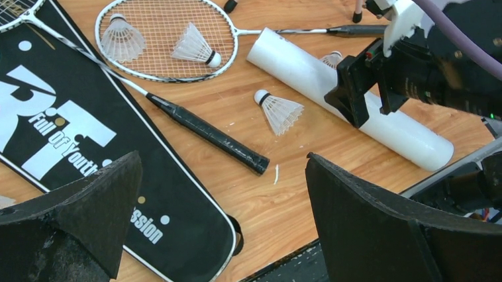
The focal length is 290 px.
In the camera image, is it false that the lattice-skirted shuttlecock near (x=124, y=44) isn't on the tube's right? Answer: No.
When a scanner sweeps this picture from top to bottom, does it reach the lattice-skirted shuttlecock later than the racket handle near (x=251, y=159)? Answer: No.
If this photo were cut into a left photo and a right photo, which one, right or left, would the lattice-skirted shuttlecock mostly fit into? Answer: Left.
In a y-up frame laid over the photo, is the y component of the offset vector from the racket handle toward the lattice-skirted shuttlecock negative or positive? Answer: Positive.
